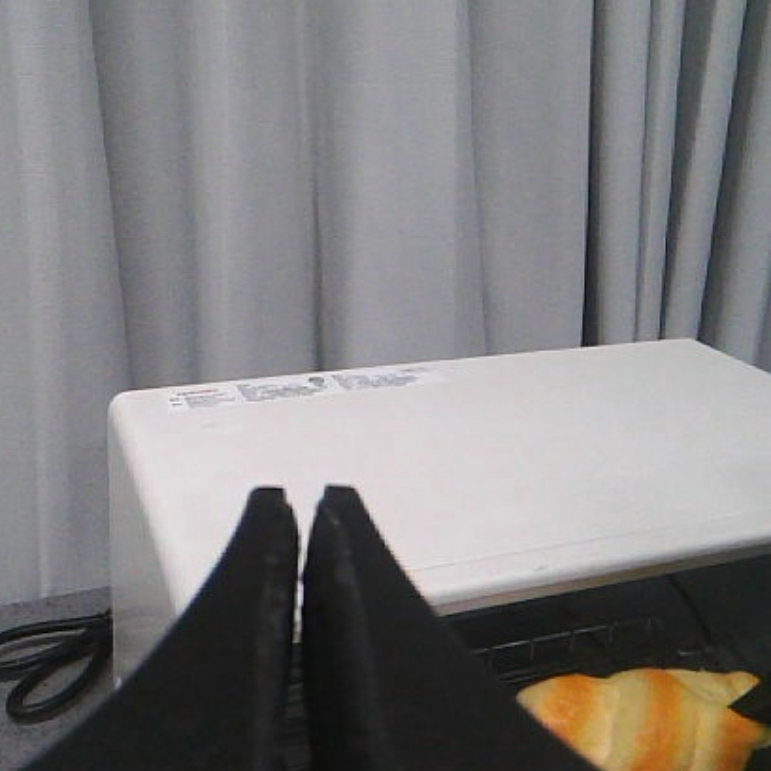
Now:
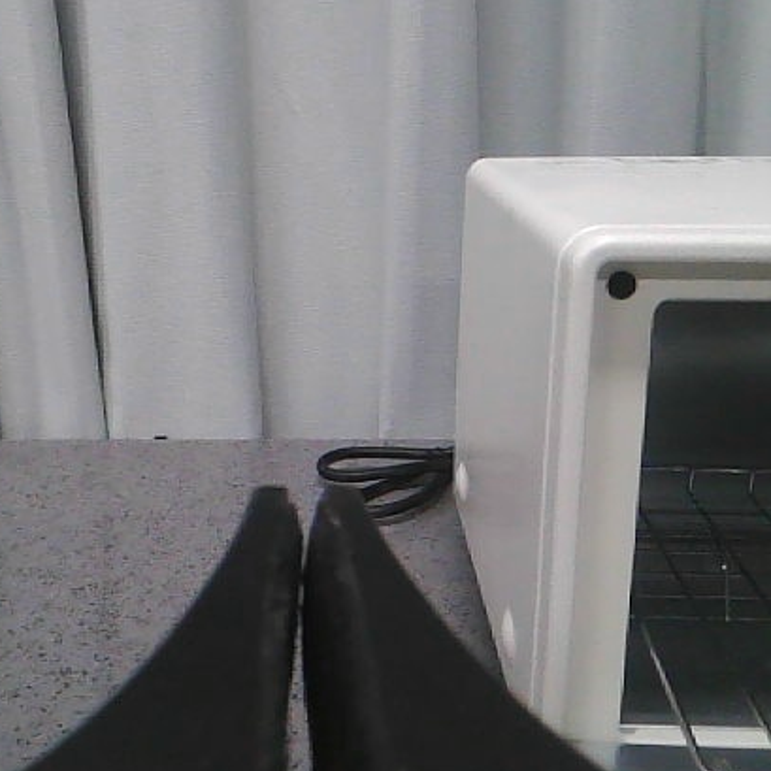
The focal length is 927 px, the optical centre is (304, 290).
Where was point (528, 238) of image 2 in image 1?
[162, 568]
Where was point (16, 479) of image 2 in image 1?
out of view
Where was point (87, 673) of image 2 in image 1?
out of view
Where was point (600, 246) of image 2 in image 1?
hidden
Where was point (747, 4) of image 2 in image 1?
[346, 174]
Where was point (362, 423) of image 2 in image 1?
[24, 580]
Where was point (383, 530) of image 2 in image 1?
[50, 724]
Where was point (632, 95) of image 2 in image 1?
[257, 257]
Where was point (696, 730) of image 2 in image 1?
out of view
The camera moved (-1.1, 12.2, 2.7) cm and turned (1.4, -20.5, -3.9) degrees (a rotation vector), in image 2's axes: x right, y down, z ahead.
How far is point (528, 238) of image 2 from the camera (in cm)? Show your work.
Match in image 1: (162, 568)
Lens distortion: small
With the camera's turn undone = (162, 568) rotated by (-1.4, 20.5, 3.9) degrees = (478, 596)
Shift in y = 596 − 238 = 358 px
Pixels from centre = 596 − 290 = 306 px
Depth = (focal length × move down − pixels from centre × move ahead) ÷ shift = (927 × 12.2 − 306 × 2.7) ÷ 358 = (11309.4 − 826.2) ÷ 358 = 10483.2 ÷ 358 = 29.3 cm
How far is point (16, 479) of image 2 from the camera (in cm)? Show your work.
Match in image 1: out of view, so can't triangulate
Depth ≈ 58.7 cm
